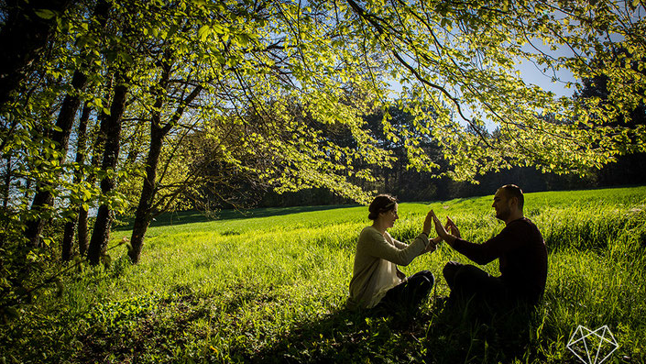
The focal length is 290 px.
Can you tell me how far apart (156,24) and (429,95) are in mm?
3662

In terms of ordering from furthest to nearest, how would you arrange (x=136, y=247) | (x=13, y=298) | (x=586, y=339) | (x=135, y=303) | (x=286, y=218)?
(x=286, y=218) > (x=136, y=247) > (x=135, y=303) > (x=586, y=339) > (x=13, y=298)

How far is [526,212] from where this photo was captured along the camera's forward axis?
31.5 feet

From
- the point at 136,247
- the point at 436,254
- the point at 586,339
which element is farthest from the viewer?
the point at 136,247

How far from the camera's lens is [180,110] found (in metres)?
7.62

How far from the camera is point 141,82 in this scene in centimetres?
634

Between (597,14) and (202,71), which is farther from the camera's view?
(202,71)

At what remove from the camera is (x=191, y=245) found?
11.8 meters

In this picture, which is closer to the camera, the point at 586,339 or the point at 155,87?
the point at 586,339

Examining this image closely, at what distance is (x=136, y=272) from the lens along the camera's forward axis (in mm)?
7179

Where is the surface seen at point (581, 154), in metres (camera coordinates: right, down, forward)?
(4.13, -0.44, 4.71)

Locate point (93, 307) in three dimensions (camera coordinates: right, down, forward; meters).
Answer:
(-3.67, 2.01, 4.71)

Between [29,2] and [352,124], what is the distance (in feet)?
15.1

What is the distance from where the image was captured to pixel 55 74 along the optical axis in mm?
2783

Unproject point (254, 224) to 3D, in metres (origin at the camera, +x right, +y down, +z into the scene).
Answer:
(-5.12, 3.14, 21.99)

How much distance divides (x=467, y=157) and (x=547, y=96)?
1.46m

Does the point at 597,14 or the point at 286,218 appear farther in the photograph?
the point at 286,218

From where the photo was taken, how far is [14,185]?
2800 millimetres

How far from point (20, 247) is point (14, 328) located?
1.03 m

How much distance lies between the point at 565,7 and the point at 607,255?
3937 millimetres

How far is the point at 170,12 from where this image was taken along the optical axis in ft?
10.5

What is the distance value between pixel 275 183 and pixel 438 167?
475 centimetres

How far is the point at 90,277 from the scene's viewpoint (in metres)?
6.65
